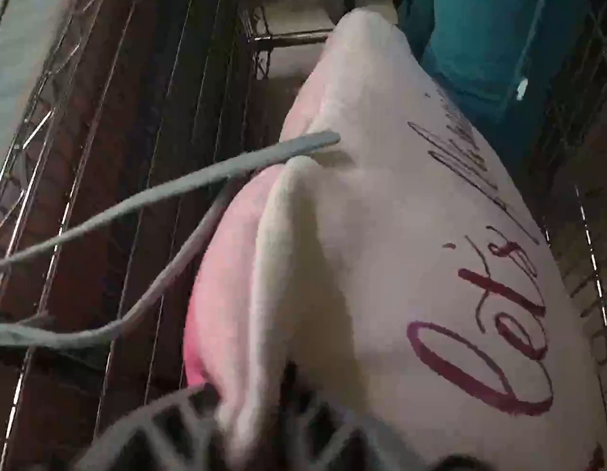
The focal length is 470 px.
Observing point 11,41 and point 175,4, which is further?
point 175,4

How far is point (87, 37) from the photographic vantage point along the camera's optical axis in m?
0.32

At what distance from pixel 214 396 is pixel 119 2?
372 millimetres

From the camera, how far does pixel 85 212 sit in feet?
1.05

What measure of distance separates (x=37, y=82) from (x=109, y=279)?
157 mm

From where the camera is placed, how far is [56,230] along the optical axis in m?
0.28

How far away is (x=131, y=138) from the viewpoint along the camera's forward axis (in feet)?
1.30

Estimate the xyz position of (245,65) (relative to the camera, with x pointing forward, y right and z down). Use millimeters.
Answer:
(782, -94, -289)

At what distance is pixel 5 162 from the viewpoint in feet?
0.78

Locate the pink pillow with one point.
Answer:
[404,316]

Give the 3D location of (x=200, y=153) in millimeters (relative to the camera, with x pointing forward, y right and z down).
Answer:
(569, -124, -102)

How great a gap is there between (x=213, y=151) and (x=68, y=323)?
0.37 meters

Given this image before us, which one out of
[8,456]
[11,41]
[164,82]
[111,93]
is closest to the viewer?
[8,456]

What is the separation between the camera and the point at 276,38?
0.87m

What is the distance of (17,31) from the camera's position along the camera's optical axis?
0.30 meters

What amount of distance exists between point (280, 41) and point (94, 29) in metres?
0.60

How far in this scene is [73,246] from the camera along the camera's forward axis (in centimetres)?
30.4
